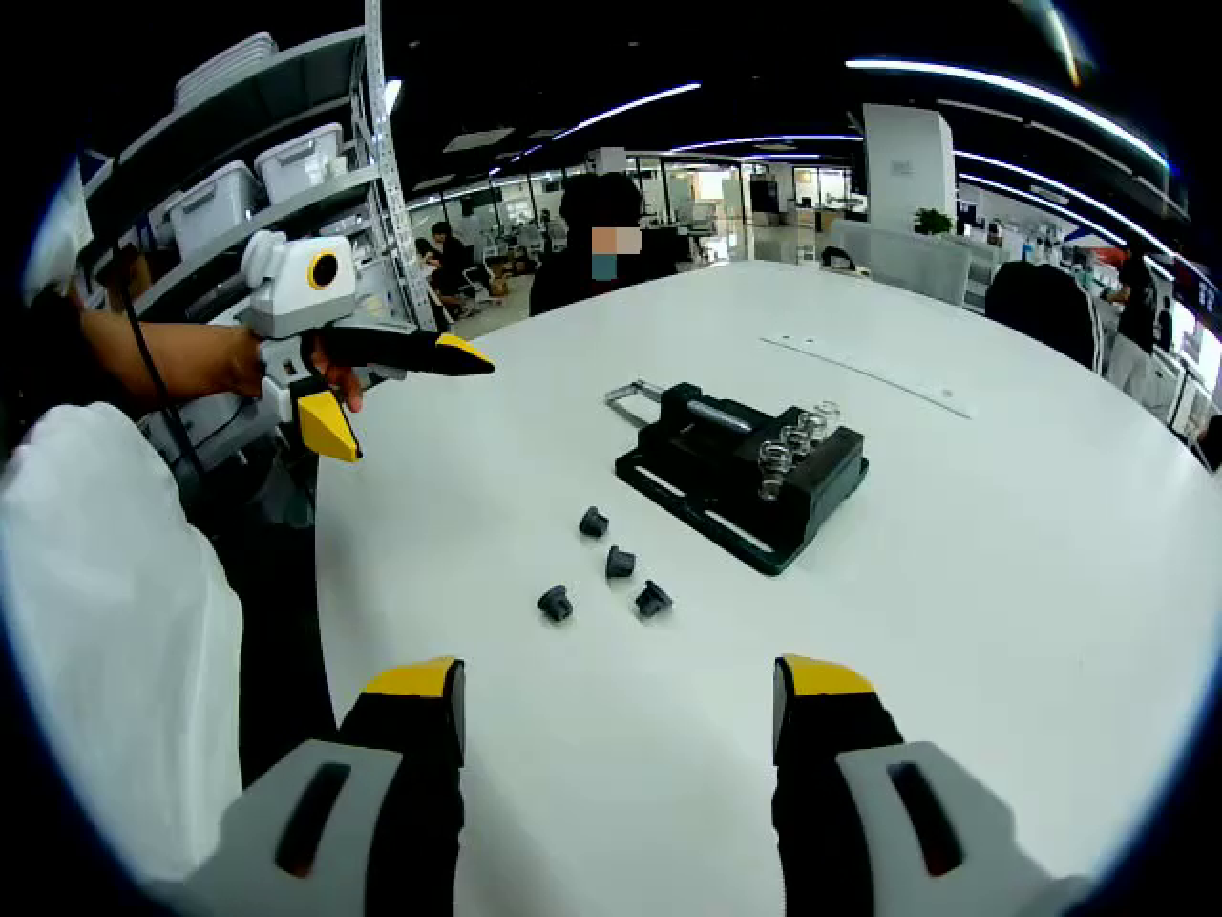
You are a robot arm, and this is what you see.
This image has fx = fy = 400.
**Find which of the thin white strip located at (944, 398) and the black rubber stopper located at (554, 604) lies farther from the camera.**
The thin white strip

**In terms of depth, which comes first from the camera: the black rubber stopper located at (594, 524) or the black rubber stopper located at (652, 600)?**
The black rubber stopper located at (652, 600)

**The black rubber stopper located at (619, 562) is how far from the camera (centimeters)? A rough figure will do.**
22 centimeters

